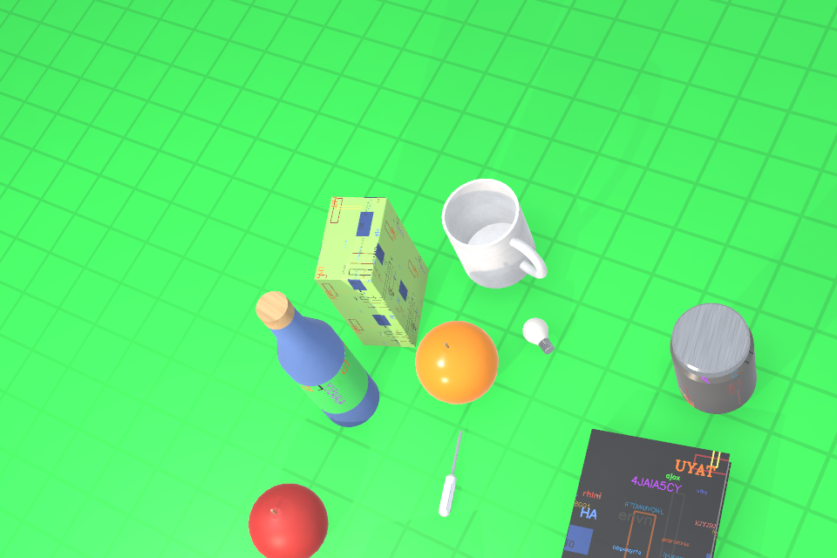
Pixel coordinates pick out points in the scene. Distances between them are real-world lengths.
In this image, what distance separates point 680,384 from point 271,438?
424 mm

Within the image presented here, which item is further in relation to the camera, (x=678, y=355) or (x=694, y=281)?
(x=694, y=281)

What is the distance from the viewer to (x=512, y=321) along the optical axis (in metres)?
1.319

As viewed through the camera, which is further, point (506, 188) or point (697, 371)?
point (506, 188)

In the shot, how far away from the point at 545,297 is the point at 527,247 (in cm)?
8.2

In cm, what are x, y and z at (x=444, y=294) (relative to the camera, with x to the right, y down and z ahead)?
(2.7, 1.6, 135.4)

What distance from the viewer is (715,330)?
114.6cm

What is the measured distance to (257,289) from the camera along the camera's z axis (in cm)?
141.8

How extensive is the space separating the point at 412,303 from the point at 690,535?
365 millimetres

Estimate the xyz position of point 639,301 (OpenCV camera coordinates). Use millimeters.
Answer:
(223, 22, 1292)

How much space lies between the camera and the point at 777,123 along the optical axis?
1340mm

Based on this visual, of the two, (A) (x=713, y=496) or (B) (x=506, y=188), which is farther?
(B) (x=506, y=188)

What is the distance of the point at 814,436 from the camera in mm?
1186

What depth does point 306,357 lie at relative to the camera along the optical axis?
1178 mm

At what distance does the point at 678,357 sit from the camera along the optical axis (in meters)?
1.145

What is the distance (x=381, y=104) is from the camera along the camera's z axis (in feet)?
4.875

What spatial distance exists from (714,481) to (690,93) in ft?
1.452
